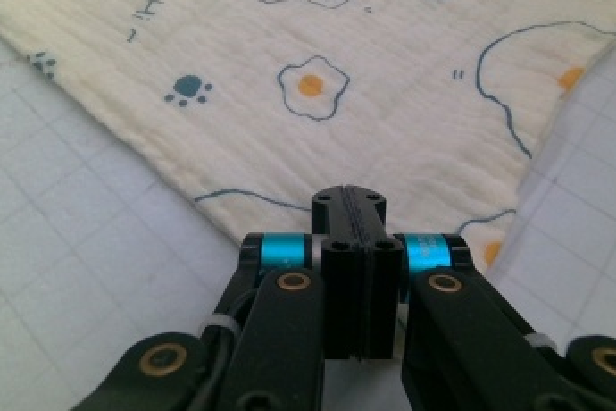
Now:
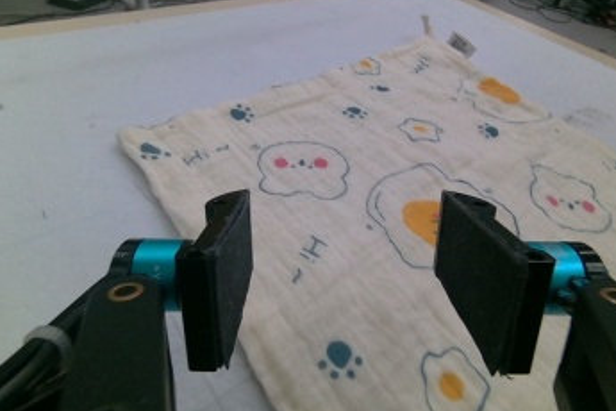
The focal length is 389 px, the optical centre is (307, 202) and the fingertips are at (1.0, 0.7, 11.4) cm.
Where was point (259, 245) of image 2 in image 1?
[88, 17]
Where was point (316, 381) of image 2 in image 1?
[162, 109]
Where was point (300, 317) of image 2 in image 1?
[140, 69]
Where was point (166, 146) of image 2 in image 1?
out of view
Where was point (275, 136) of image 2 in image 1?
out of view
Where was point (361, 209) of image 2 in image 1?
out of view
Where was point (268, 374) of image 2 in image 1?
[108, 113]
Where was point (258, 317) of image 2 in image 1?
[87, 71]
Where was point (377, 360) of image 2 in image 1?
[231, 83]
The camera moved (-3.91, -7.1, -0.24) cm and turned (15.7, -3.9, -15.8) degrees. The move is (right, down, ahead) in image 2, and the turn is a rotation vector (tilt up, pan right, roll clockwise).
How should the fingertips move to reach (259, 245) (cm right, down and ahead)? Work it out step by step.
Match in image 1: (88, 17)
Lens distortion: small
Corrected for the turn = (88, 17) rotated by (-15.7, 3.9, 15.8) degrees = (178, 96)
Shift in y = 96 − 245 = -149 px
Pixels from centre = 96 − 202 = -106 px
Depth = (focal length × move down − pixels from centre × move ahead) ÷ shift = (389 × (-7.1) − (-106) × (-0.24)) ÷ (-149) = (-2761.9 − 25.44) ÷ (-149) = -2787.34 ÷ (-149) = 18.7 cm
Right of the camera = (x − centre x) × depth ÷ focal length = (259 − 307) × 18.7 ÷ 389 = -2.3 cm
Down from the camera = (y − centre y) × depth ÷ focal length = (245 − 202) × 18.7 ÷ 389 = 2.1 cm
Offset = (right, down, depth) − fingertips = (-2.3, 2.1, 18.7) − (1.0, 0.7, 11.4) = (-3.3, 1.4, 7.3) cm
Between the fingers? no
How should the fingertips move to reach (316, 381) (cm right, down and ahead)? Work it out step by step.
Match in image 1: (162, 109)
Lens distortion: small
Corrected for the turn = (162, 109) rotated by (-15.7, 3.9, 15.8) degrees = (211, 187)
Shift in y = 187 − 381 = -194 px
Pixels from centre = 187 − 202 = -15 px
Depth = (focal length × move down − pixels from centre × move ahead) ÷ shift = (389 × (-7.1) − (-15) × (-0.24)) ÷ (-194) = (-2761.9 − 3.6) ÷ (-194) = -2765.5 ÷ (-194) = 14.3 cm
Right of the camera = (x − centre x) × depth ÷ focal length = (316 − 307) × 14.3 ÷ 389 = 0.3 cm
Down from the camera = (y − centre y) × depth ÷ focal length = (381 − 202) × 14.3 ÷ 389 = 6.6 cm
Offset = (right, down, depth) − fingertips = (0.3, 6.6, 14.3) − (1.0, 0.7, 11.4) = (-0.7, 5.9, 2.9) cm
Between the fingers? no
